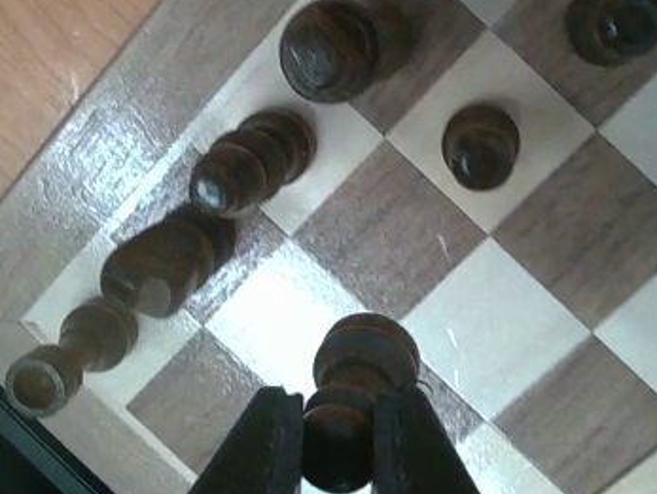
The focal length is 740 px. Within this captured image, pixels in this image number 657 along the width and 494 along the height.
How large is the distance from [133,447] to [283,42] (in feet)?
0.399

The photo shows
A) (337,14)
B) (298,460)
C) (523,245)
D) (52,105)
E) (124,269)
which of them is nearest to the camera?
(298,460)

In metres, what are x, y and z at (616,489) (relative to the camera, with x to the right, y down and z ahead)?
(0.063, 0.053, 0.167)

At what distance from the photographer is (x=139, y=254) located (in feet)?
0.448

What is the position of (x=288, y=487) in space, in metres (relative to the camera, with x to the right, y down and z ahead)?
(-0.004, 0.022, 0.070)

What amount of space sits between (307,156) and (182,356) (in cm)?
6.0

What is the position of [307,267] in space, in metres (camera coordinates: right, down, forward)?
(-0.005, 0.004, 0.166)

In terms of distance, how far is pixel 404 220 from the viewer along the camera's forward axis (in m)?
0.159

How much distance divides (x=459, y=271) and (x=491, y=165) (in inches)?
1.53

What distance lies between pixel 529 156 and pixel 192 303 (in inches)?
3.24

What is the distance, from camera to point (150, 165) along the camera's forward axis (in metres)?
0.166

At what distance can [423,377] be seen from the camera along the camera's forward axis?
0.168 metres

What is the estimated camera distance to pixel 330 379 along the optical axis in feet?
0.340

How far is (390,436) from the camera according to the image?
7.8 cm

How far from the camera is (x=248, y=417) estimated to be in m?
0.082

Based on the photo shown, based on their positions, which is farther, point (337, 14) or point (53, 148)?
point (53, 148)

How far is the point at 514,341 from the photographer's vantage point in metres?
0.162

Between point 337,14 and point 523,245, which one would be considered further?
point 523,245

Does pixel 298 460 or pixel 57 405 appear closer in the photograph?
pixel 298 460

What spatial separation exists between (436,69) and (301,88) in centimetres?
5.2

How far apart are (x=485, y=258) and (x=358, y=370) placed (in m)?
0.063

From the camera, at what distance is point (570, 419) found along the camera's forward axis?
16.4 cm

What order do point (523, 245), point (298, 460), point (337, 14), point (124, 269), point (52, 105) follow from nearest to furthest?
point (298, 460), point (337, 14), point (124, 269), point (523, 245), point (52, 105)
